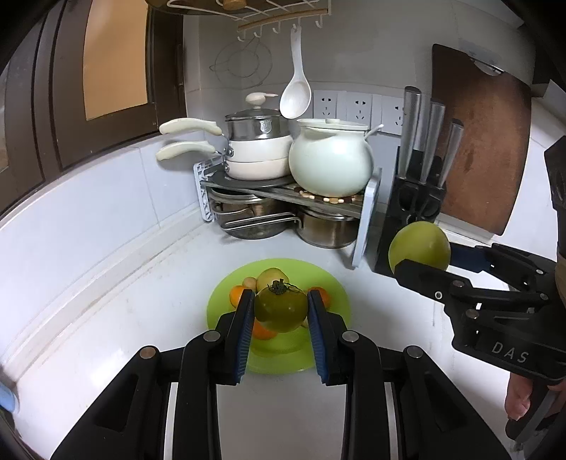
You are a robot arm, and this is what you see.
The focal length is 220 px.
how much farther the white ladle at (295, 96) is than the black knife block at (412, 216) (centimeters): 6.8
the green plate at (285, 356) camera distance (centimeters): 25.5
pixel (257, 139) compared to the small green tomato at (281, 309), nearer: small green tomato at (281, 309)
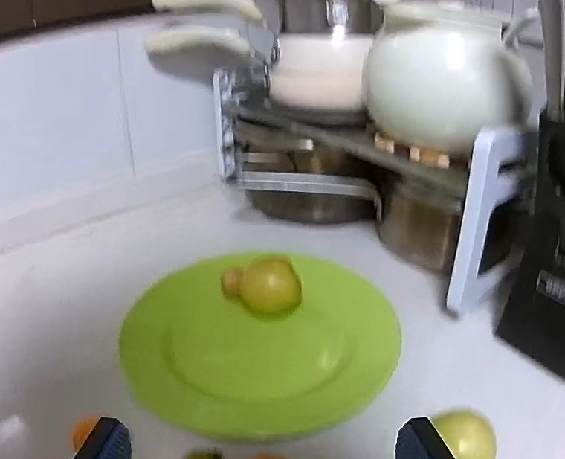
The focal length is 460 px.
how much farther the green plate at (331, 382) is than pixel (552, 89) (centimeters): 5.2
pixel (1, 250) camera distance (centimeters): 49.7
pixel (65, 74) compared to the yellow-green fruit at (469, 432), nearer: yellow-green fruit at (469, 432)
